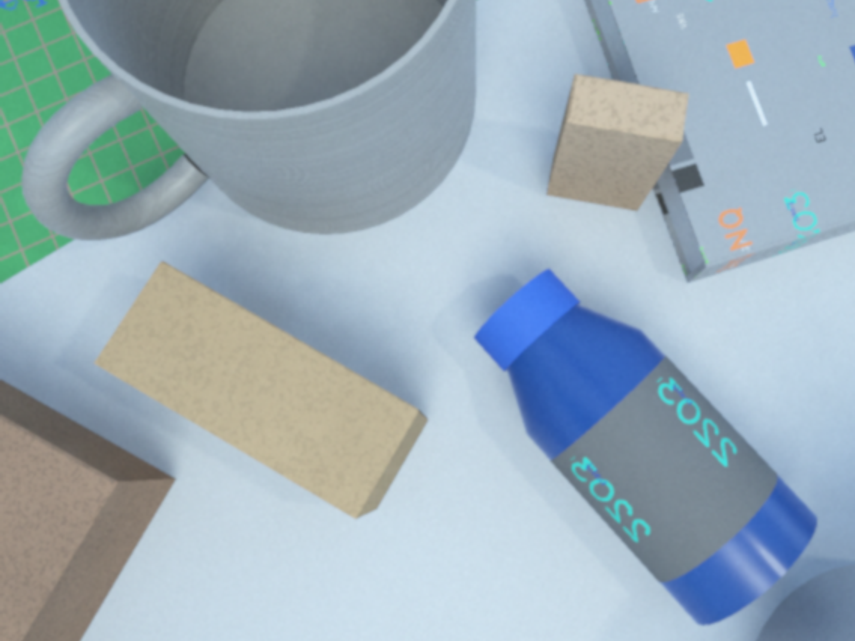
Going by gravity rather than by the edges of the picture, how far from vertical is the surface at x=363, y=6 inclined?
90°

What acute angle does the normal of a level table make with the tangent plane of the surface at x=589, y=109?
90°

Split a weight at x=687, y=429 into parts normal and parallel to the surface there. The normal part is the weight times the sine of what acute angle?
67°

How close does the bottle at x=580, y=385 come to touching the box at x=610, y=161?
1.1 in

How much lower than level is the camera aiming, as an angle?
80°

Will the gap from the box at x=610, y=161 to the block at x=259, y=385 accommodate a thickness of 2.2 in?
Yes

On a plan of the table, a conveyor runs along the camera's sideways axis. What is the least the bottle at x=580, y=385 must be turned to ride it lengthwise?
49°

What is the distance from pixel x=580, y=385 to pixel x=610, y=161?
2.5 in

